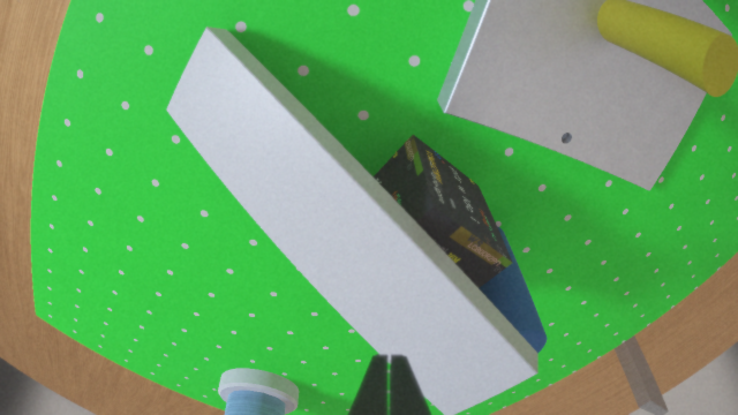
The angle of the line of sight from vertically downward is 37 degrees.
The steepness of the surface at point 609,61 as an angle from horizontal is 0 degrees.
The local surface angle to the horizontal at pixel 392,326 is 30 degrees.
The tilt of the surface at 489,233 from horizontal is 90 degrees.
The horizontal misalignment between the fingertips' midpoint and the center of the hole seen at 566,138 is 0.10 metres.
